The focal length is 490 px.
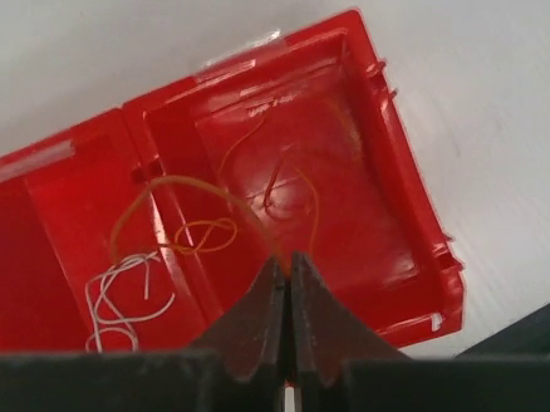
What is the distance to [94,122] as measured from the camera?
23.6 centimetres

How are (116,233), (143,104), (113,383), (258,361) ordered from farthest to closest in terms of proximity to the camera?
1. (116,233)
2. (143,104)
3. (258,361)
4. (113,383)

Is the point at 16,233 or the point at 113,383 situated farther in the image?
the point at 16,233

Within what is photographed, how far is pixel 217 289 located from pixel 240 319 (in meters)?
0.15

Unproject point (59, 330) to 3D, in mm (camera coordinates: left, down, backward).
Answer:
(132, 76, -304)

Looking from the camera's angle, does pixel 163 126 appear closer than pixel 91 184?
Yes

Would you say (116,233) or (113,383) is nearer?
(113,383)

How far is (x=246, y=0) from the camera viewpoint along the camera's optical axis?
11.82 inches

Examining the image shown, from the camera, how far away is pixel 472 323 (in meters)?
0.31

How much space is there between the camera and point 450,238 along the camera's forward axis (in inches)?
11.88

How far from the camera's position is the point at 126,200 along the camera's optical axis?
31.3cm

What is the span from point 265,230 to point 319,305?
207mm

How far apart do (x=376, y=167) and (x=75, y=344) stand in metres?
0.22

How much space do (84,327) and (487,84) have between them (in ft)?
0.97

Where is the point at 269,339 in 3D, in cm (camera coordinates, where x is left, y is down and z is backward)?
(0.1, 2.2, -8.3)

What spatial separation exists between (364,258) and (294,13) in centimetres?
15.6

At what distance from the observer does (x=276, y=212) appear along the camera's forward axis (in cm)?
30.5

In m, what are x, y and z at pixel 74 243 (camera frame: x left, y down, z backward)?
(0.129, 0.024, -0.320)

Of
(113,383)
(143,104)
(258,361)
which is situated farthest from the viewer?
(143,104)

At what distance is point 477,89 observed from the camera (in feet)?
0.95

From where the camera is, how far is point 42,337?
0.948ft

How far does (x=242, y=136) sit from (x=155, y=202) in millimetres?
84

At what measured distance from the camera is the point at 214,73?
226 mm
